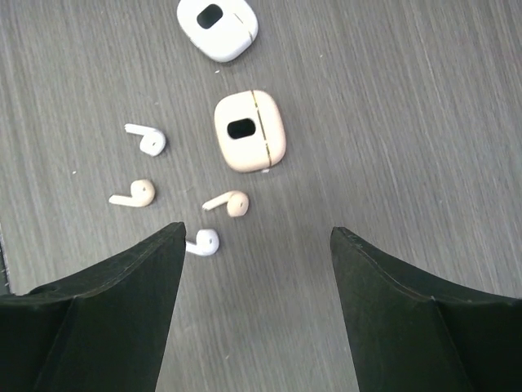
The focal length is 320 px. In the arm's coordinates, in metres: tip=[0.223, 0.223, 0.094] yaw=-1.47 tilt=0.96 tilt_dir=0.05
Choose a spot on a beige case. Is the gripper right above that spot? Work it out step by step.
Beige case: pixel (251, 131)
Going straight down, the gripper lands at: (249, 230)
Gap right in the picture ≈ -0.001 m
Gap up in the picture ≈ 0.064 m
Picture right, in the arm's axes = (cos(yaw), sin(yaw)) = (cos(-1.47), sin(-1.47)) = (0.101, -0.995)
Picture up, in the arm's axes = (-sin(yaw), cos(yaw)) = (0.995, 0.101)
Move = gap right * picture right + gap up * picture up = -0.001 * (0.101, -0.995) + 0.064 * (0.995, 0.101) = (0.064, 0.007) m
New position = tip + move = (0.223, 0.223) + (0.064, 0.007) = (0.287, 0.230) m
Length of the move = sqrt(0.064^2 + 0.007^2) = 0.064 m
Lined up (within 0.02 m)? 0.064 >= 0.02, so no
